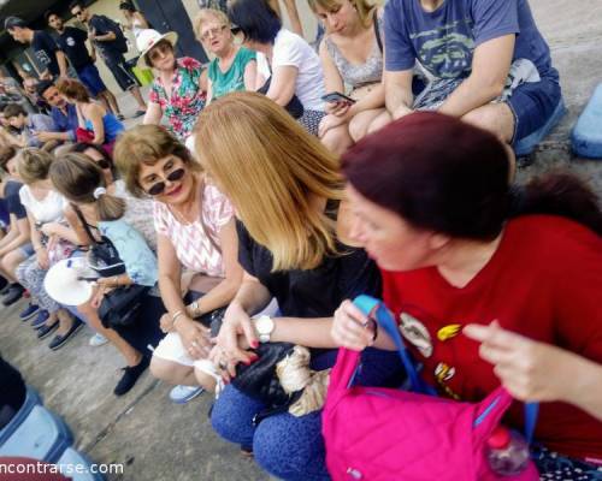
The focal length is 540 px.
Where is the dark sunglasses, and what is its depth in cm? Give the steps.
Position in the image: (170, 178)
Opposite edges: (148, 194), (184, 168)
Span in pixels = sqrt((184 - 148)^2 + (194 - 168)^2) = 44 px
Physical span: about 13.9 cm
Distance from the camera = focal length * physical span / span in pixels = 540 * 13.9 / 44 = 170.6 cm
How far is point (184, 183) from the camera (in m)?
1.714
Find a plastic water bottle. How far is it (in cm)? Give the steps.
Position in the image: (507, 452)
Opposite edges: (500, 426), (514, 475)
Span in pixels = sqrt((514 - 500)^2 + (475 - 426)^2) = 51 px
Physical span: about 8.9 cm
Distance from the camera = focal length * physical span / span in pixels = 540 * 8.9 / 51 = 94.2 cm
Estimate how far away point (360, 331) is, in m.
1.028
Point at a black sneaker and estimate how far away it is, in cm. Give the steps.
Position in the image: (130, 376)
Opposite edges: (116, 395), (148, 357)
Span in pixels = sqrt((148 - 116)^2 + (395 - 357)^2) = 50 px
Physical span: about 20.0 cm
Distance from the camera = focal length * physical span / span in pixels = 540 * 20.0 / 50 = 216.0 cm
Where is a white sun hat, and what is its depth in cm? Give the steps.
Position in the image: (69, 281)
Opposite edges: (64, 304), (72, 259)
Span in pixels = sqrt((72 - 64)^2 + (304 - 259)^2) = 46 px
Physical span: about 18.0 cm
Distance from the camera = focal length * physical span / span in pixels = 540 * 18.0 / 46 = 211.3 cm
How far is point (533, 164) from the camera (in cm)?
170.4
